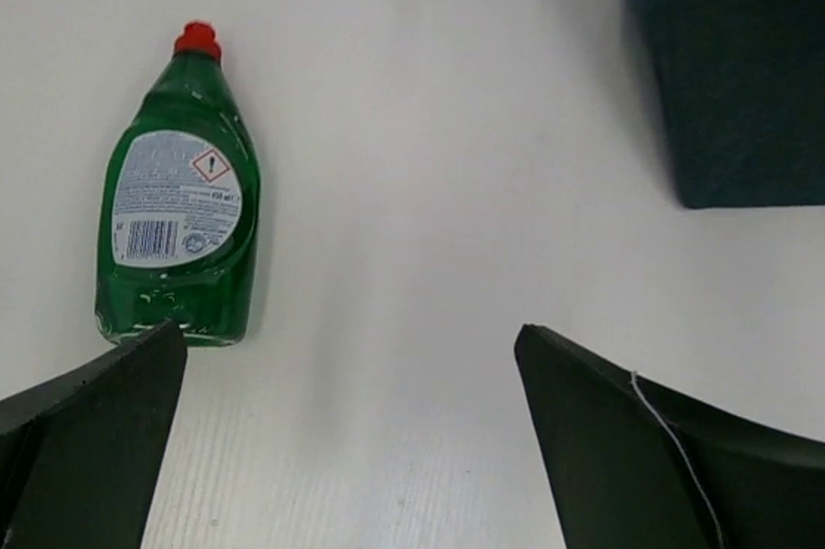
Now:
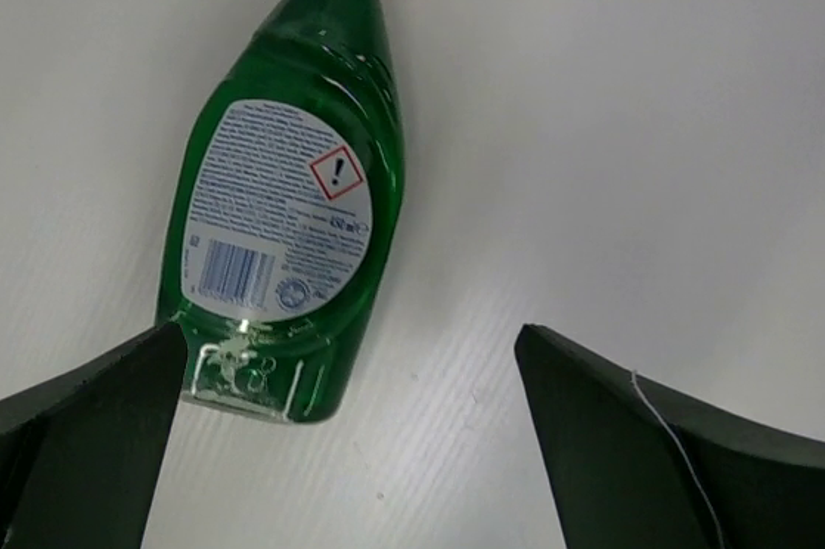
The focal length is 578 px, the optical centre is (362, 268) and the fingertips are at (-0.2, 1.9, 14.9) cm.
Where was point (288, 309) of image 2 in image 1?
[192, 254]
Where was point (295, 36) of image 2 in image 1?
[170, 89]
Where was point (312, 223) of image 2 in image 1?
[200, 197]
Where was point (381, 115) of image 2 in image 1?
[234, 130]
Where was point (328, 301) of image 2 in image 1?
[220, 246]
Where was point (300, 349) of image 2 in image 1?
[205, 280]
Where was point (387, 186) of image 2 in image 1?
[247, 170]
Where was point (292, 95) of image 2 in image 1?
[174, 124]
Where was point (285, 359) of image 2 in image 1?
[195, 288]
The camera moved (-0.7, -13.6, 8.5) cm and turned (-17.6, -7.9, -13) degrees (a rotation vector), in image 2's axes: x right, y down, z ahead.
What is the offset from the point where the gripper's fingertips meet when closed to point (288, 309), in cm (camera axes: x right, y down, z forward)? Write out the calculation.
Same point in image 1: (192, 254)
Lens distortion: small
Without the rotation = (192, 254) rotated by (17.6, 7.9, 13) degrees = (296, 42)
Parallax in y = 42 - 309 = -267 px
Pixels from centre = 42 - 268 = -226 px
Depth = (focal length × move down - pixels from centre × move ahead) / parallax = (578 × (-13.6) - (-226) × 8.5) / (-267) = (-7860.8 - (-1921)) / (-267) = -5939.8 / (-267) = 22.2 cm
Right of the camera = (x - centre x) × depth / focal length = (288 - 362) × 22.2 / 578 = -2.8 cm
Down from the camera = (y - centre y) × depth / focal length = (309 - 268) × 22.2 / 578 = 1.6 cm
From the fingertips = (right, down, depth) - fingertips = (-2.8, 1.6, 22.2) - (-0.2, 1.9, 14.9) = (-2.6, -0.3, 7.3) cm
Between the fingers? no
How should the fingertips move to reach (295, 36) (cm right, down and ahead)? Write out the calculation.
Same point in image 1: (170, 89)
Lens distortion: small
Without the rotation = (170, 89) rotated by (17.6, 7.9, 13) degrees = (303, -160)
Parallax in y = -160 - 36 = -196 px
Pixels from centre = -160 - 268 = -428 px
Depth = (focal length × move down - pixels from centre × move ahead) / parallax = (578 × (-13.6) - (-428) × 8.5) / (-196) = (-7860.8 - (-3638)) / (-196) = -4222.8 / (-196) = 21.5 cm
Right of the camera = (x - centre x) × depth / focal length = (295 - 362) × 21.5 / 578 = -2.5 cm
Down from the camera = (y - centre y) × depth / focal length = (36 - 268) × 21.5 / 578 = -8.6 cm
From the fingertips = (right, down, depth) - fingertips = (-2.5, -8.6, 21.5) - (-0.2, 1.9, 14.9) = (-2.3, -10.5, 6.6) cm
Between the fingers? no
